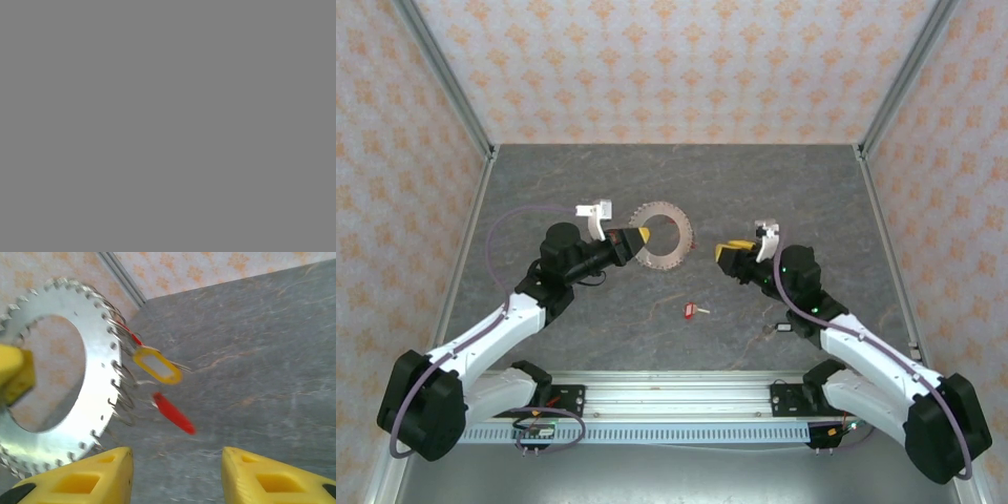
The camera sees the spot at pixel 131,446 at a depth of 16.2 inches.
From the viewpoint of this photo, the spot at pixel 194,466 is 12.6 inches away.
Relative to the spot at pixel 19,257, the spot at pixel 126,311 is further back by 9.4 inches.
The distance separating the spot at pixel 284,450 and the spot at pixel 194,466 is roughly 4.5 inches.
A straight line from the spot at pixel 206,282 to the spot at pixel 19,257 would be 20.3 inches long.
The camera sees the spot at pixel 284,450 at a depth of 10.5 inches.
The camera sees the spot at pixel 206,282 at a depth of 26.4 inches.
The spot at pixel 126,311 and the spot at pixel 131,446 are 23.7 inches apart.
